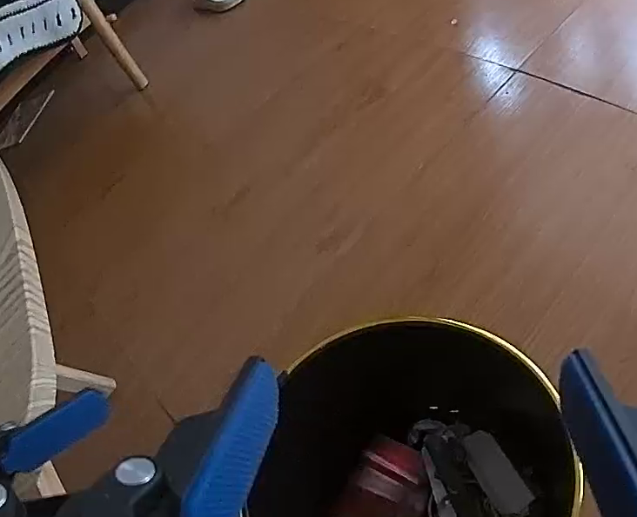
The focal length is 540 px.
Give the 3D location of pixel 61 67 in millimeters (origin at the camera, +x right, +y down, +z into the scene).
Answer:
(-967, -665, 1700)

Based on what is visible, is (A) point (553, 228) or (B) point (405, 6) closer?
(A) point (553, 228)

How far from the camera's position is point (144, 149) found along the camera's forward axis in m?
1.139

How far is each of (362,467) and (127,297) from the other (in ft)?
1.830

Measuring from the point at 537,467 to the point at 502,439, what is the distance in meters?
0.056

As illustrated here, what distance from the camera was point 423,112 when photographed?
86.5 cm

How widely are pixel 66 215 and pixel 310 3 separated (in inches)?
30.46

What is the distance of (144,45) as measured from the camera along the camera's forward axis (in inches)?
58.15

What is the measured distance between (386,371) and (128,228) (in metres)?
0.716

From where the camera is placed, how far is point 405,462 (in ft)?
1.674

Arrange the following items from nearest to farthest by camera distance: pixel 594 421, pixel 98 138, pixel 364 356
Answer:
pixel 594 421 → pixel 364 356 → pixel 98 138

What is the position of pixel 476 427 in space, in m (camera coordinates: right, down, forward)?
(0.158, 0.177, 0.517)

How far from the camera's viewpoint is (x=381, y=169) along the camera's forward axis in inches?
32.67

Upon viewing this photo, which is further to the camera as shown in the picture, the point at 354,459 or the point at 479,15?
the point at 479,15

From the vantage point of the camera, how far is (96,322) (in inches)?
35.52

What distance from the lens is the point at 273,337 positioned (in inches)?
29.09

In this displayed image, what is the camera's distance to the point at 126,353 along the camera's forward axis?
32.87 inches

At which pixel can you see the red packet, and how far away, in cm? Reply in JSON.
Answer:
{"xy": [375, 488], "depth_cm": 50.1}

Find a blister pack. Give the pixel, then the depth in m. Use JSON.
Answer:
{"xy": [469, 488], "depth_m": 0.482}
